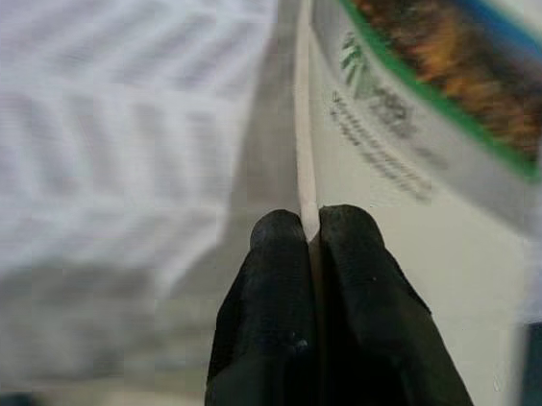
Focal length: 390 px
Work out how far the surface at (237,278) is from the camera's viewpoint. Answer in m. No need to be exact. Reply in plain English.
Answer:
0.07 m from the camera.
Could you estimate how far the surface at (98,140) is from the camera in m? No need to be exact. Reply in plain English.
Answer:
The depth is 0.11 m.
what is distance between the surface at (13,304) and the surface at (119,52)
Answer in m. No need to be exact. Reply in plain English.
Answer:
Close to 0.07 m.
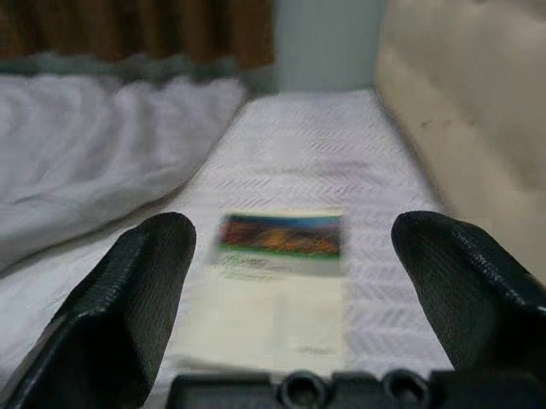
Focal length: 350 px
Work out how far the surface at (318,271) is from the camera's viewpoint. Answer in m. No need to be exact. Reply in plain English.
Answer:
0.48 m from the camera.
Could you estimate how far the surface at (107,59) is from the camera in m? No need to be exact. Reply in plain English.
Answer:
The depth is 0.98 m.
what is distance between the surface at (107,59) and the surface at (145,239)
Answer in m. No need to be exact. Reply in plain English.
Answer:
Close to 1.09 m.
